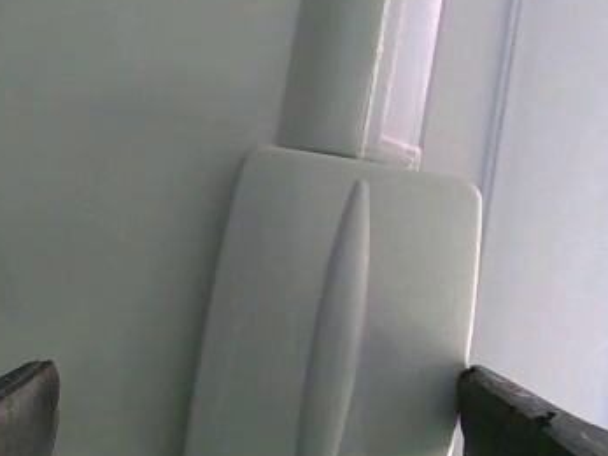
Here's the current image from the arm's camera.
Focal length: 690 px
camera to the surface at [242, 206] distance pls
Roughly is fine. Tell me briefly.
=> 15 cm.
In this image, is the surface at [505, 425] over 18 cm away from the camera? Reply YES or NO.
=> NO.
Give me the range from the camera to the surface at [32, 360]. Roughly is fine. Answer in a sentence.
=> Its depth is about 15 cm.
